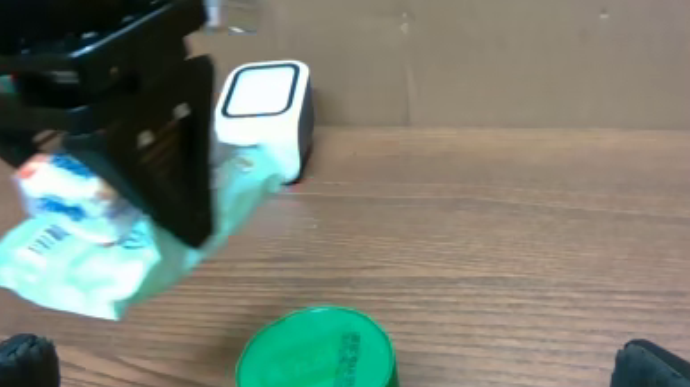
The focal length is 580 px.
- Is the gap between the fingertips and the green-lidded jar at [316, 373] smaller than 0.2 m? Return JSON.
- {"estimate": true}
- How far off is the teal packet at [75, 275] from the hand's fingertips (m)? Return JSON.
- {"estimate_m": 0.153}
